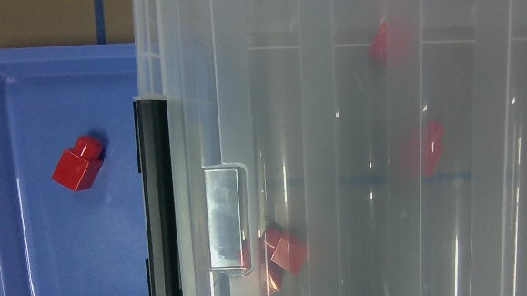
the red block located at (77,168) len: 6.1 centimetres
